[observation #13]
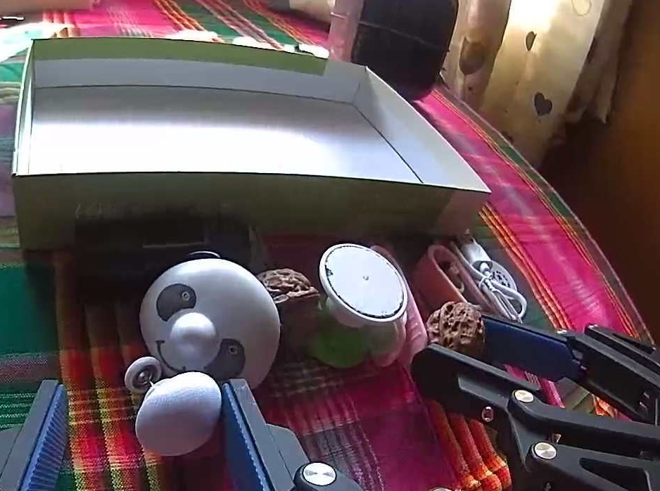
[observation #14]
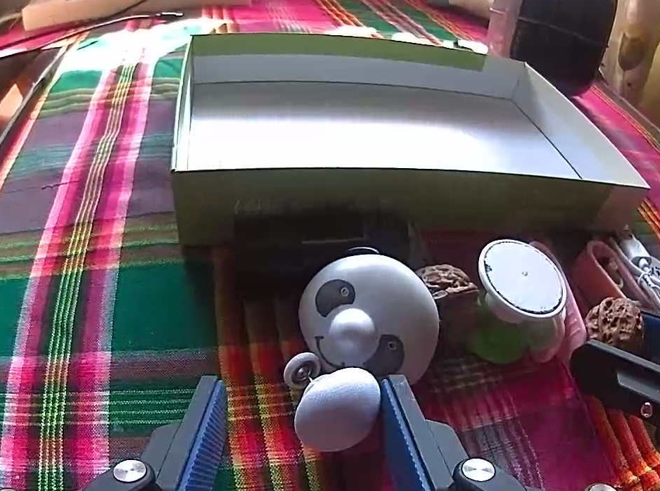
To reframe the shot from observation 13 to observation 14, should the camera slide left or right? left
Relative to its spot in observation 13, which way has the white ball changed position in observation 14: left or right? right
